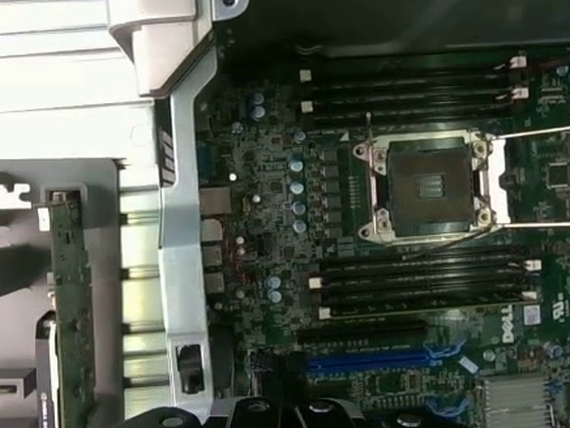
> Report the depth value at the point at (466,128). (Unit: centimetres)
36.1 cm
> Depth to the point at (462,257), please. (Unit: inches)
14.2 in
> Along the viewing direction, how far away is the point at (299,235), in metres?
0.354 m
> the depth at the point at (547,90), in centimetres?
36.7 cm
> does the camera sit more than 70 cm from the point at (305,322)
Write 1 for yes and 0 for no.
0
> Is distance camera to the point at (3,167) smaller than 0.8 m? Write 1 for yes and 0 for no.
1
